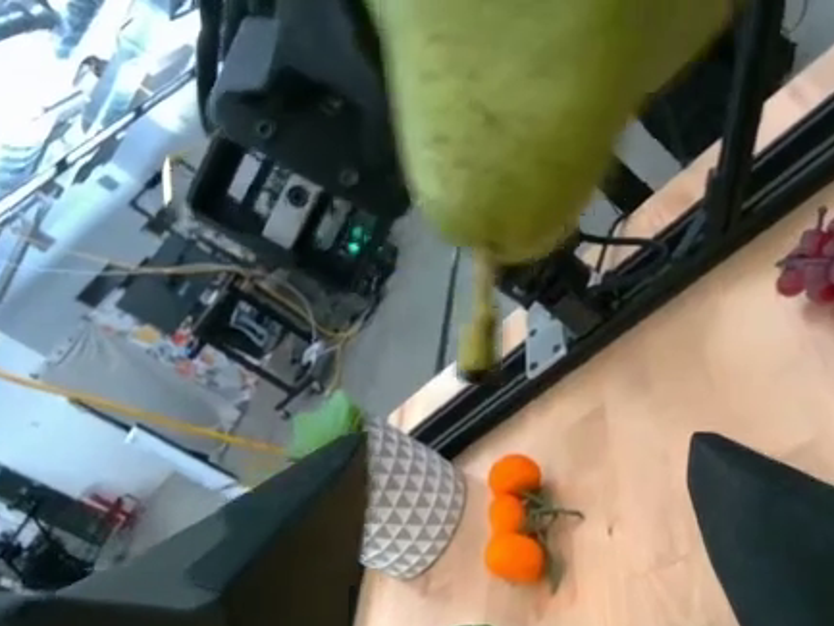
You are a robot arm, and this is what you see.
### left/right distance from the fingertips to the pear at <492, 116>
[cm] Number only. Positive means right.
-0.8

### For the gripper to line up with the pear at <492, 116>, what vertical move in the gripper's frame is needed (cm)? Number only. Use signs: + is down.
-5.7

